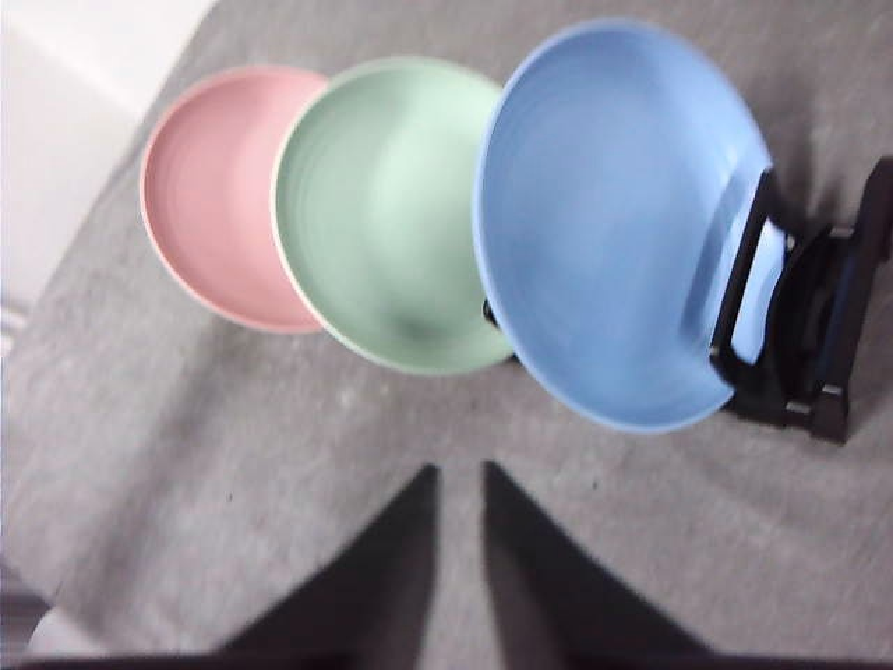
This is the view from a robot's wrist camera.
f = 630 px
- how far is the blue plate at <614, 224> off the gripper centerline, left or right (mm)? Return JSON. Count right as positive.
- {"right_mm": 83}
- gripper pushed 400 millimetres where it points... still short of the blue plate at <614, 224>? Return JSON.
- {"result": false}
